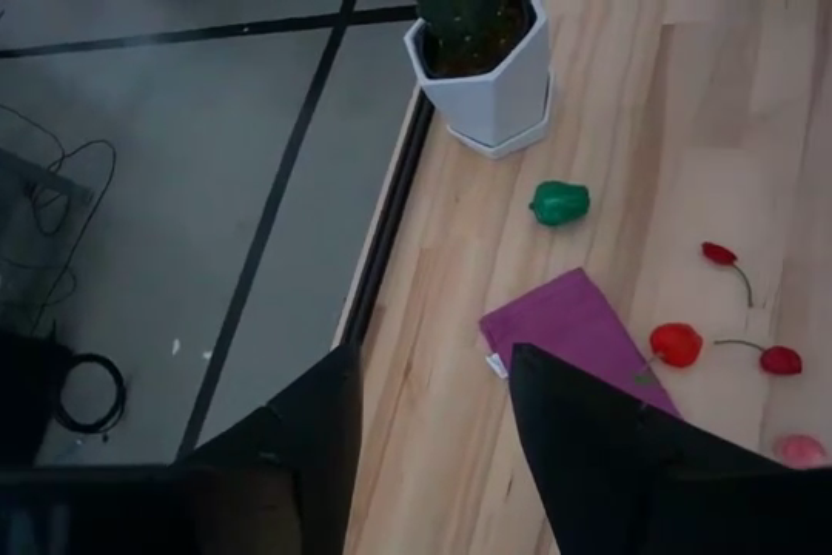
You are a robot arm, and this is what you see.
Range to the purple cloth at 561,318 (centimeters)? About 49.0 centimeters.
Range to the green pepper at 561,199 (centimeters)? About 49.5 centimeters.
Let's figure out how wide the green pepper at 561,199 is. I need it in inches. I'd put it at 2.2 inches.
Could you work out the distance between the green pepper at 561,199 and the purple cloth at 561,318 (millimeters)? Around 118 millimeters, point to point.
